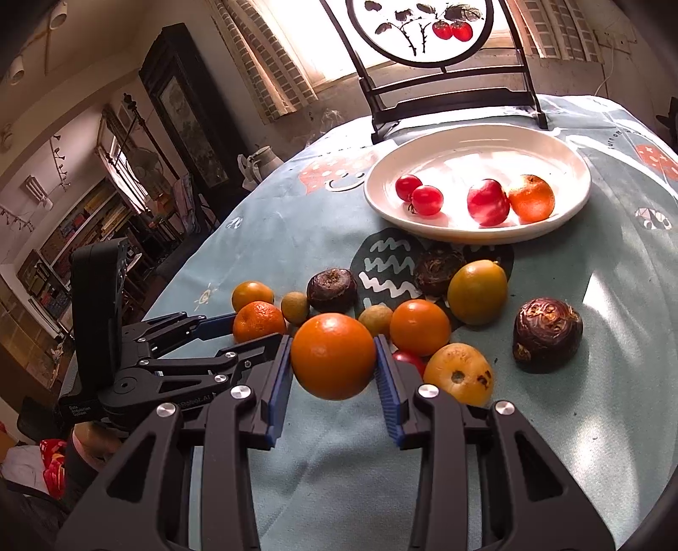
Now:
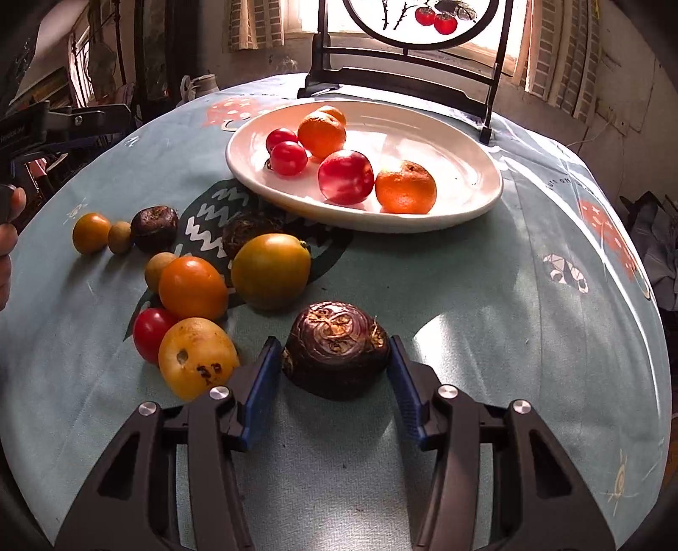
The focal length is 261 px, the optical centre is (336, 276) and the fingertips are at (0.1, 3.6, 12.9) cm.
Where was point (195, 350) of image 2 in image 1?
[469, 366]
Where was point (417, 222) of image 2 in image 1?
[556, 222]
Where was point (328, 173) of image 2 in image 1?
[476, 203]
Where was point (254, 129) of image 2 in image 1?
[380, 182]
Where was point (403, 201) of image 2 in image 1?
[537, 208]
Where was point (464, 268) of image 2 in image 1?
[592, 244]
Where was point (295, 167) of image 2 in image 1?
[436, 206]
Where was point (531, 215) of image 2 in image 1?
[612, 181]
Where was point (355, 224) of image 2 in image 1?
[513, 238]
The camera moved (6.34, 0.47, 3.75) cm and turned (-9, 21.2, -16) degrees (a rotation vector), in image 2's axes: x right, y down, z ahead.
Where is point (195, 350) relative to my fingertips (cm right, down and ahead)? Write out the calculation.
Same point in image 1: (469, 366)
Lens distortion: too large to triangulate
Depth by eye ≈ 8.9 cm
Right of the camera ≈ -5.5 cm
Down from the camera ≈ 2.9 cm
From the fingertips = (right, down, depth) − fingertips = (-5.5, 2.9, 8.9) − (0.1, 3.6, 12.9) = (-5.6, -0.7, -4.0) cm
Between the fingers? no
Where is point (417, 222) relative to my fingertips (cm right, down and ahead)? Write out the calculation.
Same point in image 1: (556, 222)
Lens distortion: too large to triangulate
Depth by eye ≈ 13.9 cm
Right of the camera ≈ 4.5 cm
Down from the camera ≈ -3.0 cm
From the fingertips = (right, down, depth) − fingertips = (4.5, -3.0, 13.9) − (0.1, 3.6, 12.9) = (4.4, -6.6, 1.0) cm
Between the fingers? no
